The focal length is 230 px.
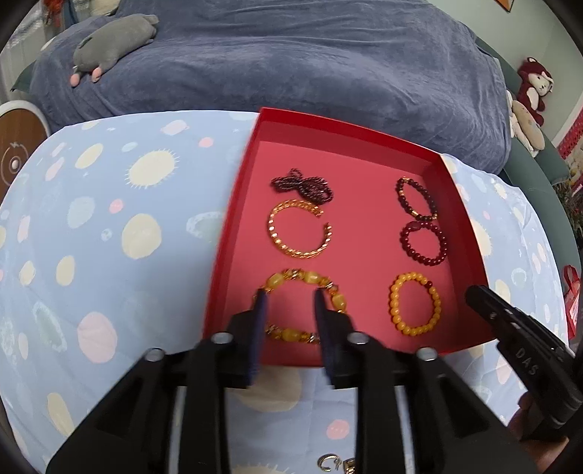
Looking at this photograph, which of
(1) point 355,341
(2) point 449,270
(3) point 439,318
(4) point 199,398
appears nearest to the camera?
(4) point 199,398

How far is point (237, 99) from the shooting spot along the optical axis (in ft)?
1.991

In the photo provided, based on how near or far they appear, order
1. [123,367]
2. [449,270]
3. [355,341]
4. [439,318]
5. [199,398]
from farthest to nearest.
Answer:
[449,270], [439,318], [123,367], [355,341], [199,398]

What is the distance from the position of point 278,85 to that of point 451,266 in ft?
2.156

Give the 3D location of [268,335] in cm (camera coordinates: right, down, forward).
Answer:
(-1.7, 7.4, 16.0)

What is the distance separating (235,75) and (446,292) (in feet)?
2.403

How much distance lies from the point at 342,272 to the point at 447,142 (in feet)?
2.889

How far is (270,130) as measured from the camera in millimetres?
249

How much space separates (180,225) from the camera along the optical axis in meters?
0.196

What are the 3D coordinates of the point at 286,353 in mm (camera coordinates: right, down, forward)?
(-4, 87, 155)

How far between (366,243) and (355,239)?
0.012 meters

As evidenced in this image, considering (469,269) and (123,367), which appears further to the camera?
(469,269)

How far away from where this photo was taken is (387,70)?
0.688 meters

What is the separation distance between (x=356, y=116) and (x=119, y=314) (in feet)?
2.588

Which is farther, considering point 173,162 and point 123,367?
point 173,162

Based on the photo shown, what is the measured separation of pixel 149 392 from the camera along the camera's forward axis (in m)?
0.046

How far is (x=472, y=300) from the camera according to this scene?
5.54 inches

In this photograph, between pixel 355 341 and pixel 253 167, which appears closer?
pixel 355 341

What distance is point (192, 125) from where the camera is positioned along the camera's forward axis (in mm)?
272

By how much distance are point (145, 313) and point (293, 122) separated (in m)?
0.244

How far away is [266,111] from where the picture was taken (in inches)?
8.95

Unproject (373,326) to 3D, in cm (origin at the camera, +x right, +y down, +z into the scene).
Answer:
(7.0, 7.6, 17.6)

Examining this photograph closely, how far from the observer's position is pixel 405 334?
0.174 meters
